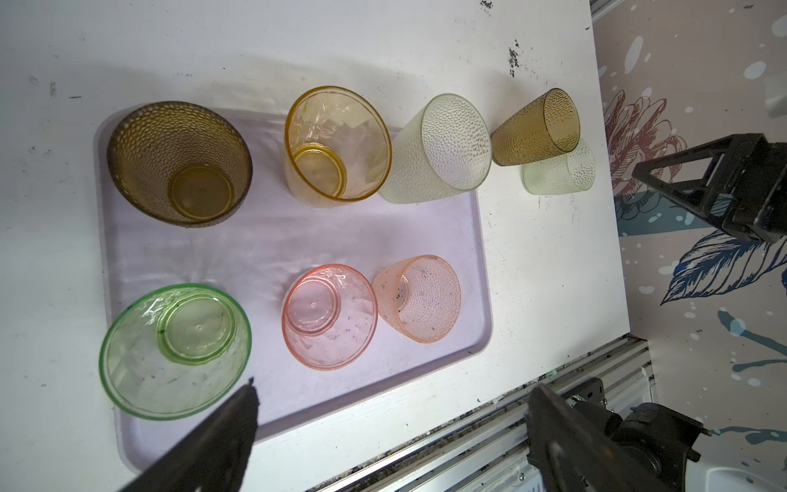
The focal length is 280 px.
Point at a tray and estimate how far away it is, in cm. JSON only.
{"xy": [250, 255], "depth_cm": 25.6}
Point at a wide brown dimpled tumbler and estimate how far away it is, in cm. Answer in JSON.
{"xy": [539, 134], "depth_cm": 33.7}
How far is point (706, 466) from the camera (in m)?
0.298
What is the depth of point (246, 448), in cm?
8.9
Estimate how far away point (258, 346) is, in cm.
25.3
